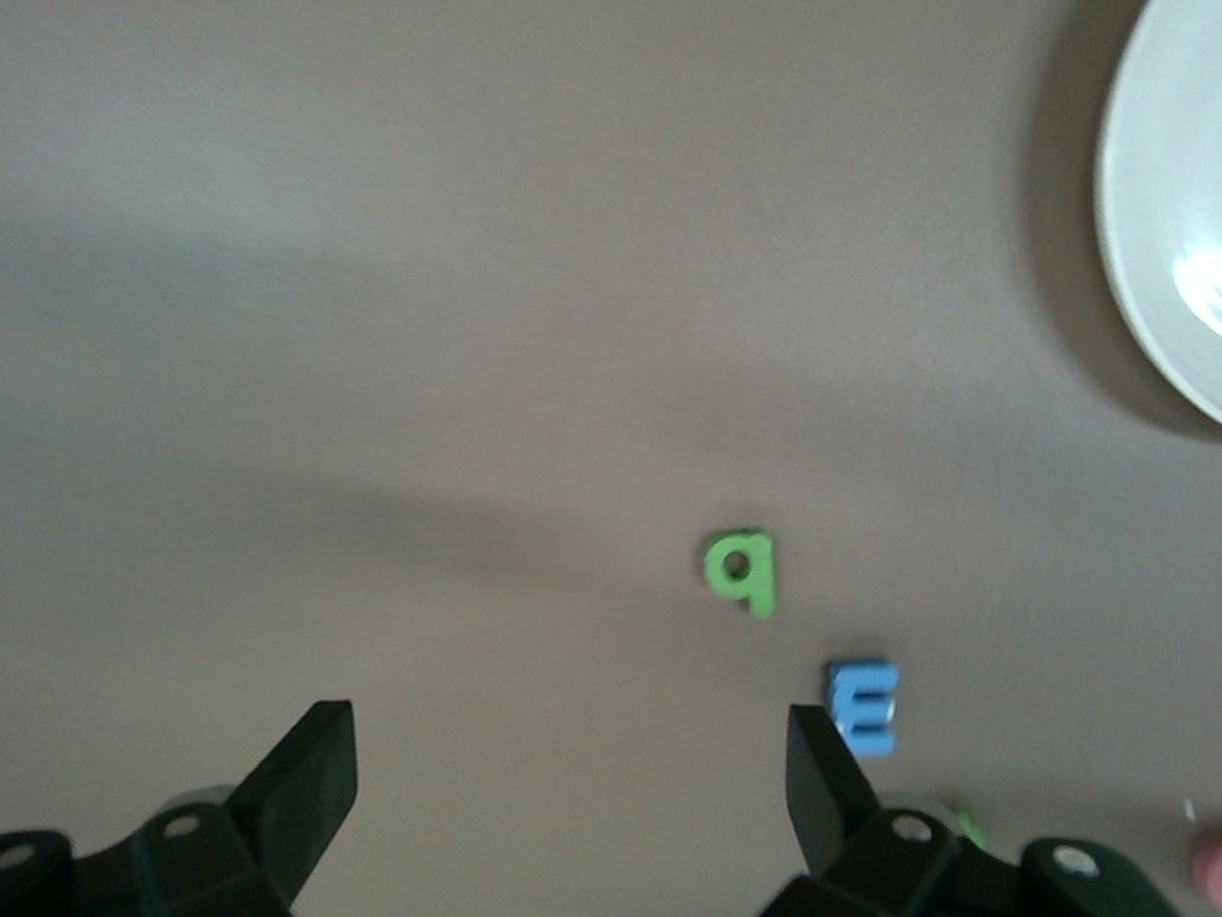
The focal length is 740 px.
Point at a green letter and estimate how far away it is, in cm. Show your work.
Position in the image: (736, 558)
Edge pixels: (705, 575), (772, 575)
Size in pixels = 772 - 705 = 67 px
Real size ~ 2.4 cm
Depth = focal length * real size / size in pixels = 740 * 2.4 / 67 = 26.5 cm
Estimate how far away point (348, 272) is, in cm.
25.3
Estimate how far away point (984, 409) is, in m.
0.26
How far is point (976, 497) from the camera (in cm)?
27.0
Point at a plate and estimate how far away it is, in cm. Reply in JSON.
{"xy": [1159, 142], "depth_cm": 23.4}
